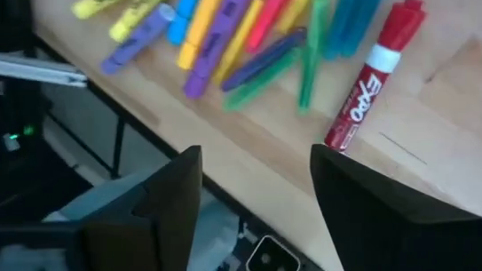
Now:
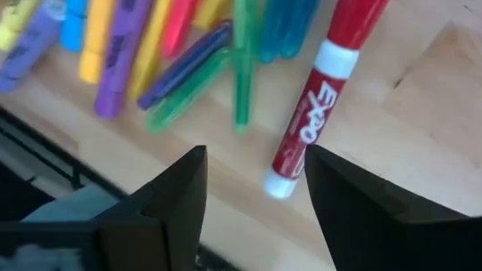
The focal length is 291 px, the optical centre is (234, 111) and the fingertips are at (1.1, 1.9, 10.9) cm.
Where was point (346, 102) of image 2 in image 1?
[387, 92]
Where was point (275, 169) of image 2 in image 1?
[327, 142]
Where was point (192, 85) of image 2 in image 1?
[267, 74]
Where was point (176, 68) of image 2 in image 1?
[256, 61]
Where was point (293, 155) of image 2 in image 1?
[343, 131]
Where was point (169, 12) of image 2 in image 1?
[256, 19]
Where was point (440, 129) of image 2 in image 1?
[463, 116]
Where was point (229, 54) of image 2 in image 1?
[300, 52]
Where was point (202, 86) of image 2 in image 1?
[275, 75]
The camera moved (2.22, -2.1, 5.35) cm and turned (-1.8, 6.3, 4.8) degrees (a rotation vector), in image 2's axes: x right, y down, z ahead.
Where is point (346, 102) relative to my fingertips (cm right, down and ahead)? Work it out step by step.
Same point in image 1: (387, 92)
Lens distortion: small
With the camera's turn undone = (387, 92) rotated by (1.8, -6.3, -4.8) degrees = (346, 73)
Disparity in y = 73 - 102 = -29 px
Pixels from centre = 73 - 111 = -38 px
Depth = (focal length * move down - pixels from centre * move ahead) / disparity = (291 * (-2.1) - (-38) * 5.35) / (-29) = (-611.1 - (-203.3)) / (-29) = -407.8 / (-29) = 14.1 cm
Right of the camera = (x - centre x) * depth / focal length = (346 - 234) * 14.1 / 291 = 5.4 cm
Down from the camera = (y - centre y) * depth / focal length = (102 - 111) * 14.1 / 291 = -0.4 cm
Offset = (right, down, depth) - fingertips = (5.4, -0.4, 14.1) - (1.1, 1.9, 10.9) = (4.3, -2.3, 3.2) cm
Between the fingers? no
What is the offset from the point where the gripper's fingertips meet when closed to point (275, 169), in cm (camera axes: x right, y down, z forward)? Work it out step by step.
Same point in image 1: (327, 142)
Lens distortion: small
With the camera's turn undone = (327, 142) rotated by (1.8, -6.3, -4.8) degrees = (294, 126)
Disparity in y = 126 - 169 = -43 px
Pixels from centre = 126 - 111 = 15 px
Depth = (focal length * move down - pixels from centre * move ahead) / disparity = (291 * (-2.1) - 15 * 5.35) / (-43) = (-611.1 - 80.25) / (-43) = -691.35 / (-43) = 16.1 cm
Right of the camera = (x - centre x) * depth / focal length = (275 - 234) * 16.1 / 291 = 2.3 cm
Down from the camera = (y - centre y) * depth / focal length = (169 - 111) * 16.1 / 291 = 3.2 cm
Offset = (right, down, depth) - fingertips = (2.3, 3.2, 16.1) - (1.1, 1.9, 10.9) = (1.2, 1.3, 5.2) cm
Between the fingers? no
